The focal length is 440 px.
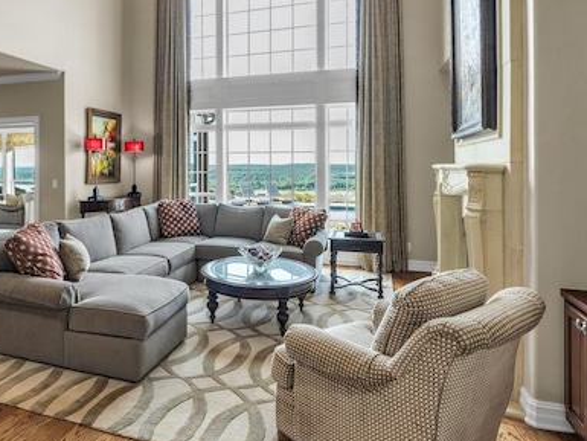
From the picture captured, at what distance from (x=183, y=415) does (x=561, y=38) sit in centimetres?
271

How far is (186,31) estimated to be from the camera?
21.4 ft

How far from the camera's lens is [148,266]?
12.9 ft

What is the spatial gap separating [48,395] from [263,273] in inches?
71.1

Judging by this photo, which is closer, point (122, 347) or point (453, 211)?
point (122, 347)

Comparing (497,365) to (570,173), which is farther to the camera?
(570,173)

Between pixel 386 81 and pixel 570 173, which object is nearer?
pixel 570 173

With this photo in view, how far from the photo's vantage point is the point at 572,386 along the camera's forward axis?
246 centimetres

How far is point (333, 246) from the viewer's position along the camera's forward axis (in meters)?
4.89

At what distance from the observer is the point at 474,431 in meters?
1.90

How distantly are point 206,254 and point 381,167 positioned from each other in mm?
2626

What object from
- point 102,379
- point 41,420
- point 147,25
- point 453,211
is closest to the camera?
point 41,420

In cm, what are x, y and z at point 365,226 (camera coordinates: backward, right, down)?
(-621, 91, 6)

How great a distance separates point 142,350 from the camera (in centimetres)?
257

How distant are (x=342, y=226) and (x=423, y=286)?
15.9 feet

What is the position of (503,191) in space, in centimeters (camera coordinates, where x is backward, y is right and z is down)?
(-272, 116, -18)

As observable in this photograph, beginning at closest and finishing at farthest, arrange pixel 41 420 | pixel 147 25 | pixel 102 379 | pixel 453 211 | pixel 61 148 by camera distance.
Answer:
pixel 41 420 < pixel 102 379 < pixel 453 211 < pixel 61 148 < pixel 147 25

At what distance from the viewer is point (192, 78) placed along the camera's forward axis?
22.1ft

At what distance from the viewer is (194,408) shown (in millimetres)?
2422

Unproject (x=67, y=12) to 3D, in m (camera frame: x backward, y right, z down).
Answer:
(-5.34, -3.04, -2.81)

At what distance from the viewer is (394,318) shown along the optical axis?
1.74 meters

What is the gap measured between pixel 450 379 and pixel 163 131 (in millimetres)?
5948

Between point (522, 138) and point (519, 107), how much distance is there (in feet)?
0.54
